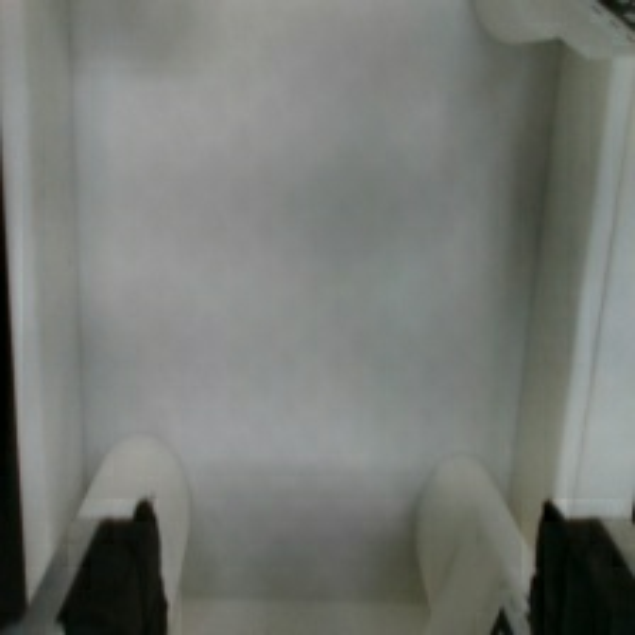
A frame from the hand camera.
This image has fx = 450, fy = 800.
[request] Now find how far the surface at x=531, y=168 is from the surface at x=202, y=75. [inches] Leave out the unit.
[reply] 4.3
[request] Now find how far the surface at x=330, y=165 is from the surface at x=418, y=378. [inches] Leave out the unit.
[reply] 2.1
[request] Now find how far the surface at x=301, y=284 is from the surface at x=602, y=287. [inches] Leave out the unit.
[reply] 3.6
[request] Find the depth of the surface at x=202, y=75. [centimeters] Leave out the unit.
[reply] 14.0
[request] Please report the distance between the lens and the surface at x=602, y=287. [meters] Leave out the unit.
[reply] 0.134
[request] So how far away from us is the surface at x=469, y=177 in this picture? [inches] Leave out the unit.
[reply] 6.0
